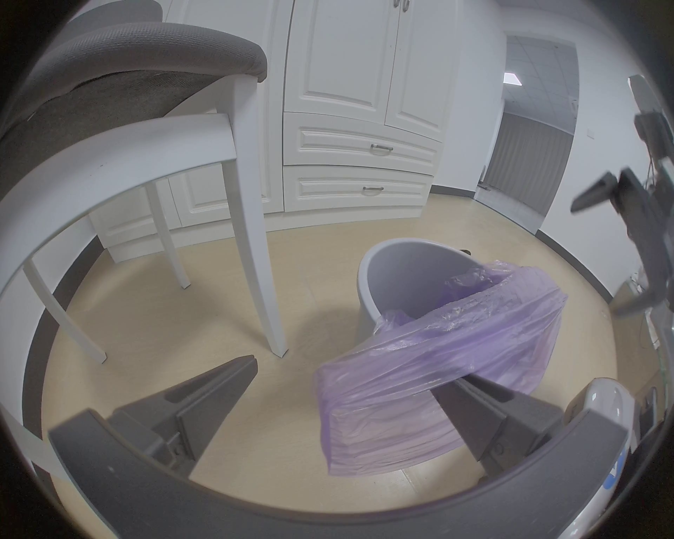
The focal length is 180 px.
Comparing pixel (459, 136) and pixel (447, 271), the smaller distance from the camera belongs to pixel (447, 271).
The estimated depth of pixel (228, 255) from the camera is 583 mm.
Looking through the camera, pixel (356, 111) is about 531 mm away.
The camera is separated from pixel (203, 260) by 549 mm.
